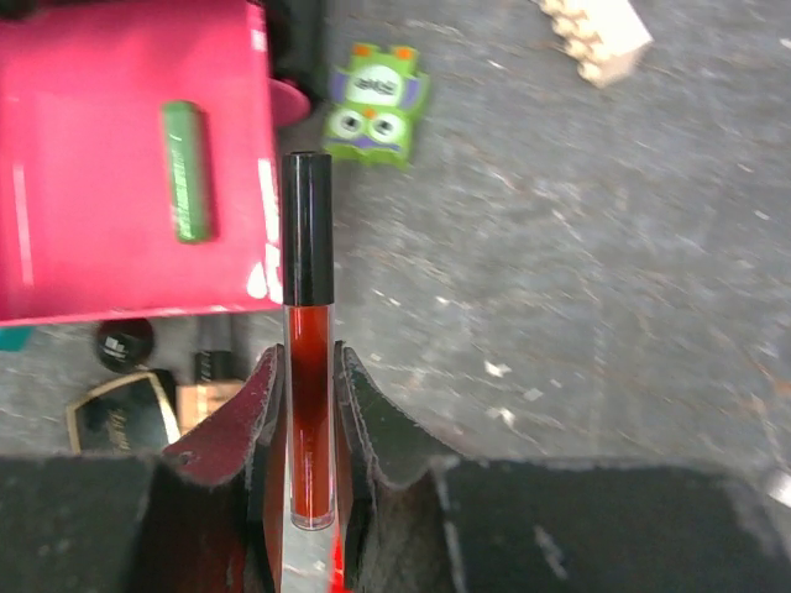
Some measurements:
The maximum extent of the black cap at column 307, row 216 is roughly 0.038 m.
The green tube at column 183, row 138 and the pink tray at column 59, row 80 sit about 0.091 m from each other.
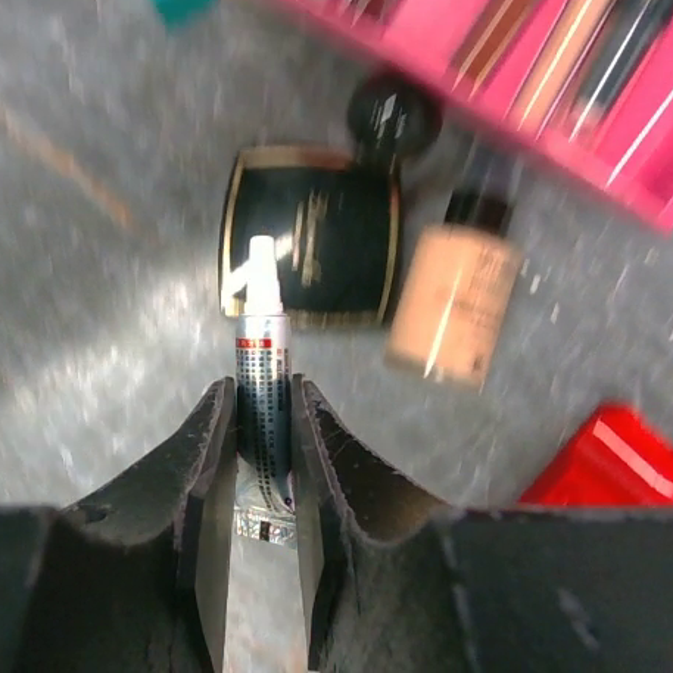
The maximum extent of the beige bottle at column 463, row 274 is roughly 0.067 m.
